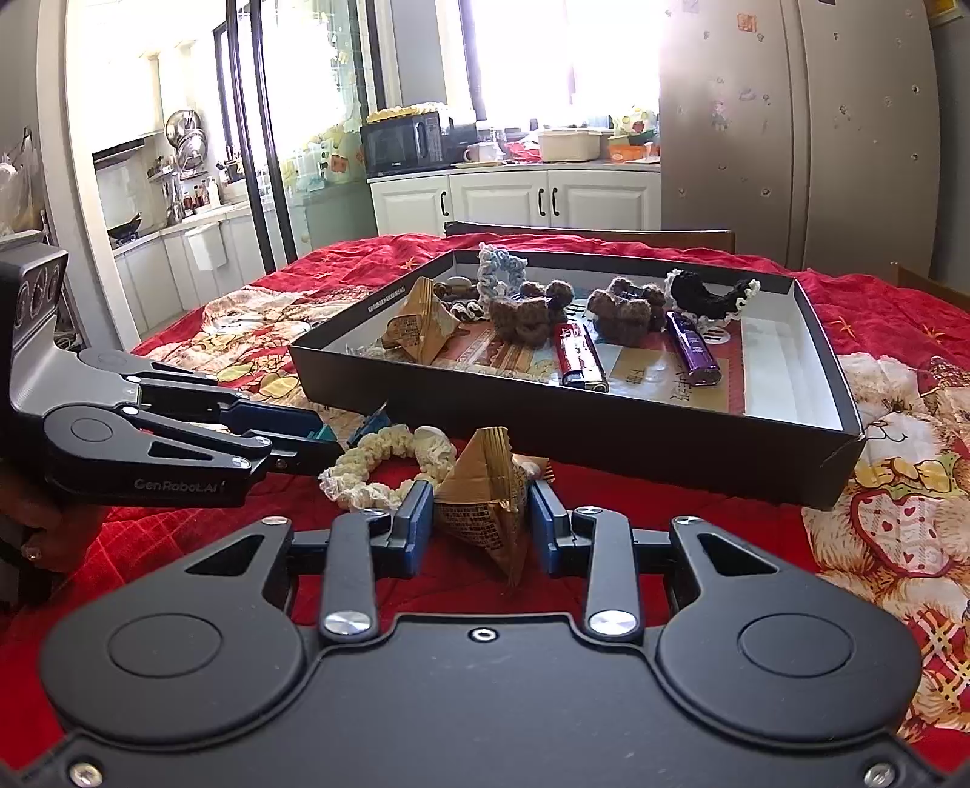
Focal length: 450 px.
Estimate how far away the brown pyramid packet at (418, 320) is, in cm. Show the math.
Actual size ≈ 3.8 cm
Edges: (400, 308), (446, 340)
Apparent size = √((446 − 400)² + (340 − 308)²) = 56 px
Distance from the camera = focal length × actual size ÷ apparent size = 450 × 3.8 ÷ 56 = 30.5 cm
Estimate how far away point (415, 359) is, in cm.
29.8
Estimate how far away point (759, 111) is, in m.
0.88
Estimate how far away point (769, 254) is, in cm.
106.6
